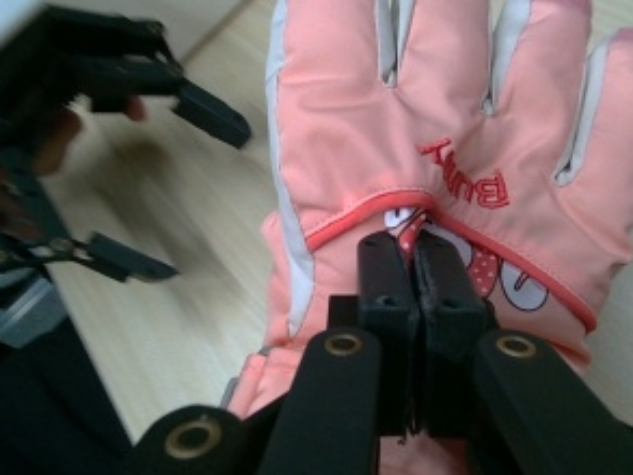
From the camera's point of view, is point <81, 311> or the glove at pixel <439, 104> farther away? point <81, 311>
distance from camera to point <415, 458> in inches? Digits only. 3.1
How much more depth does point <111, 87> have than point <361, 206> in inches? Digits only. 4.8
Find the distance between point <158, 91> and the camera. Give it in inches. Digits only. 9.0
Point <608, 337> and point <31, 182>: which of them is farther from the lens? point <31, 182>
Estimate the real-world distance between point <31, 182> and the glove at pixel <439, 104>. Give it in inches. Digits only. 6.9
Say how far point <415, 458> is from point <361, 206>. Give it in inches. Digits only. 1.9
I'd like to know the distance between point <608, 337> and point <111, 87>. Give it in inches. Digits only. 9.0
